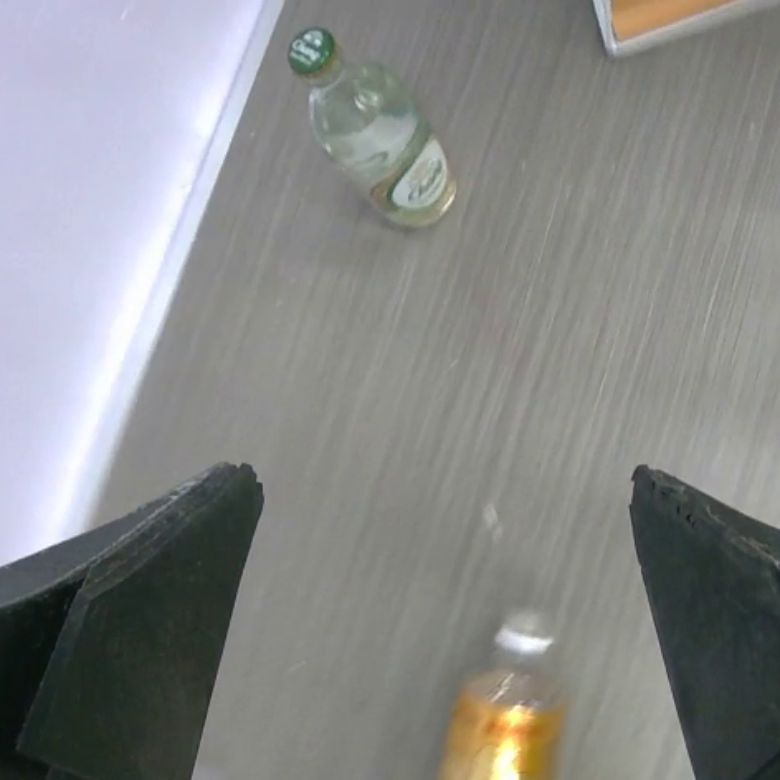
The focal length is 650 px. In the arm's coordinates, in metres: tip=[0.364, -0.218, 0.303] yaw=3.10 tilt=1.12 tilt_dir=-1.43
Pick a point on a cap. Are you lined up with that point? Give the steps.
Cap: at (313, 48)
Going straight down, the gripper lands at: (599, 515)
Error right in the image ≈ -0.111 m
Error up in the image ≈ 0.233 m
Image right, in the arm's axes = (cos(yaw), sin(yaw)) = (cos(3.10), sin(3.10)) = (-0.999, 0.042)
Image up, in the arm's axes = (-sin(yaw), cos(yaw)) = (-0.042, -0.999)
Move = error right × image right + error up × image up = -0.111 × (-0.999, 0.042) + 0.233 × (-0.042, -0.999) = (0.101, -0.237) m
New position = tip + move = (0.364, -0.218) + (0.101, -0.237) = (0.465, -0.455) m
Distance to move = √(0.101² + (-0.237)²) = 0.258 m
Lined up (within 0.02 m)? 0.258 ≥ 0.02, so no
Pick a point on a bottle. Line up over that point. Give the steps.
Bottle: at (367, 124)
Going straight down, the gripper lands at: (599, 515)
Error right in the image ≈ -0.105 m
Error up in the image ≈ 0.222 m
Image right, in the arm's axes = (cos(yaw), sin(yaw)) = (cos(3.10), sin(3.10)) = (-0.999, 0.042)
Image up, in the arm's axes = (-sin(yaw), cos(yaw)) = (-0.042, -0.999)
Move = error right × image right + error up × image up = -0.105 × (-0.999, 0.042) + 0.222 × (-0.042, -0.999) = (0.096, -0.226) m
New position = tip + move = (0.364, -0.218) + (0.096, -0.226) = (0.460, -0.444) m
Distance to move = √(0.096² + (-0.226)²) = 0.246 m
Lined up before moving (within 0.02 m)? 0.246 ≥ 0.02, so no
